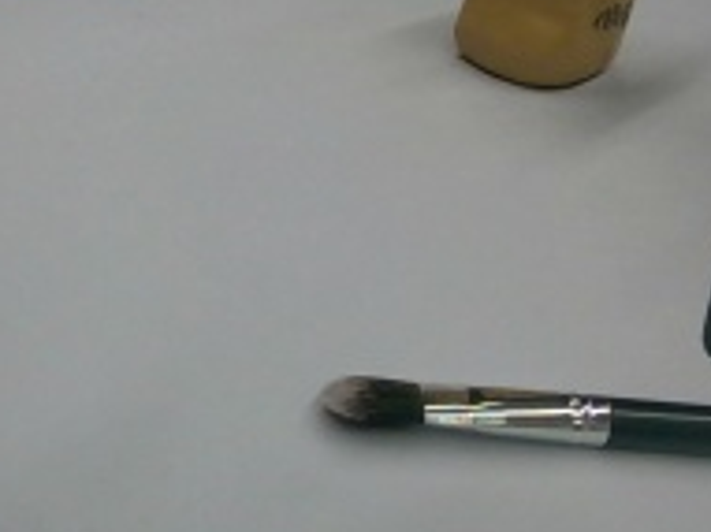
How far off is the spot at pixel (318,210) from whoever took this picture (centimeters)? Number only.
Answer: 27.9
Is the spot at pixel (277,466) nearer than 8 centimeters to the camera or not? Answer yes or no.
Answer: No.
The spot at pixel (645,485) is how far from the camera (centimeters)? Number only.
Answer: 20.2
If I'm looking through this camera, how far away is the spot at pixel (262,433) (centimeters)? Number only.
Answer: 19.7
What's the depth to the spot at pixel (377,355) (centimeters)? Number only.
Answer: 22.5
Can you tell how far the spot at pixel (251,478) is from the camera (centimeters)? Number only.
Answer: 18.6
